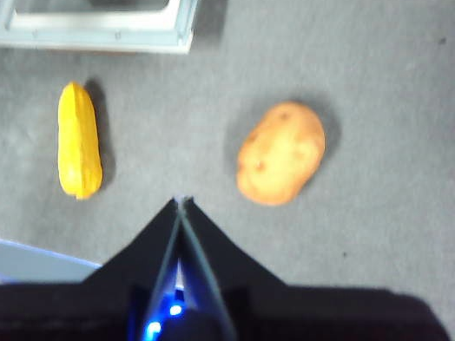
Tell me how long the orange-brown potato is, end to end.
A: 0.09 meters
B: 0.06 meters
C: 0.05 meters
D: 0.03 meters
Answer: A
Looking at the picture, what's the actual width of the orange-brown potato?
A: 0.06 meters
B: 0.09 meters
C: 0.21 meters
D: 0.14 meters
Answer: A
